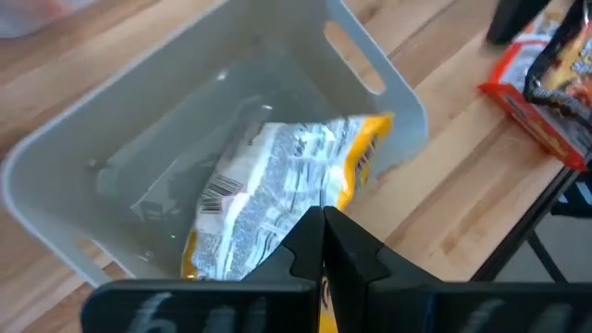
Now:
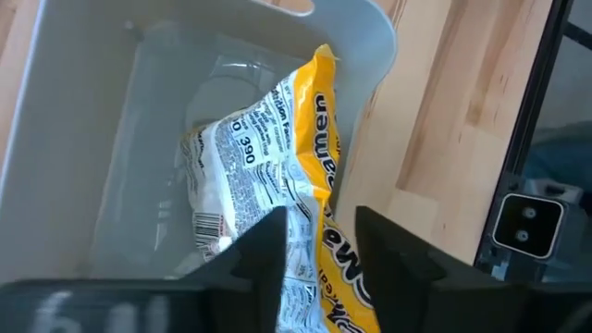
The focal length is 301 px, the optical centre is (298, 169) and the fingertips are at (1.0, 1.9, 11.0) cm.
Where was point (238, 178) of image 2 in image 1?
[277, 162]
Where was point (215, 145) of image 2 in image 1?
[274, 134]
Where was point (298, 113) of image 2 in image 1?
[360, 138]
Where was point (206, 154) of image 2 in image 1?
[260, 138]
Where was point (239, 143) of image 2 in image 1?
[296, 140]
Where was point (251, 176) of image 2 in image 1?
[291, 164]
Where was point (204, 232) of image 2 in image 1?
[216, 190]
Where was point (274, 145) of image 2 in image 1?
[324, 152]
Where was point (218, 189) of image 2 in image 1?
[254, 164]
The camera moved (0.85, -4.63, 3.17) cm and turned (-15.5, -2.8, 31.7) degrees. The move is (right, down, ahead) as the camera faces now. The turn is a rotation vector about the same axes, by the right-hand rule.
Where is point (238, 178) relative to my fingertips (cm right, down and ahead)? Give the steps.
Same point in image 1: (277, 162)
Lens distortion: small
Without the rotation = (277, 162) rotated by (15.5, 2.8, -31.7) degrees = (267, 91)
Disparity in y = 91 - 178 = -87 px
Pixels from centre = 91 - 169 = -78 px
Depth = (focal length · move down - pixels from centre · move ahead) / disparity = (301 · (-4.63) - (-78) · 3.17) / (-87) = (-1393.63 - (-247.26)) / (-87) = -1146.37 / (-87) = 13.2 cm
Right of the camera = (x - centre x) · depth / focal length = (238 - 298) · 13.2 / 301 = -2.6 cm
Down from the camera = (y - centre y) · depth / focal length = (178 - 169) · 13.2 / 301 = 0.4 cm
Offset = (right, down, depth) - fingertips = (-2.6, 0.4, 13.2) - (1.0, 1.9, 11.0) = (-3.6, -1.5, 2.2) cm
Between the fingers? no
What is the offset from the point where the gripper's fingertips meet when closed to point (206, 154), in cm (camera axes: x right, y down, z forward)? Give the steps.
Same point in image 1: (260, 138)
Lens distortion: small
Without the rotation = (260, 138) rotated by (15.5, 2.8, -31.7) degrees = (239, 79)
Disparity in y = 79 - 154 = -75 px
Pixels from centre = 79 - 169 = -90 px
Depth = (focal length · move down - pixels from centre · move ahead) / disparity = (301 · (-4.63) - (-90) · 3.17) / (-75) = (-1393.63 - (-285.3)) / (-75) = -1108.33 / (-75) = 14.8 cm
Right of the camera = (x - centre x) · depth / focal length = (206 - 298) · 14.8 / 301 = -4.5 cm
Down from the camera = (y - centre y) · depth / focal length = (154 - 169) · 14.8 / 301 = -0.7 cm
Offset = (right, down, depth) - fingertips = (-4.5, -0.7, 14.8) - (1.0, 1.9, 11.0) = (-5.5, -2.6, 3.8) cm
Between the fingers? no
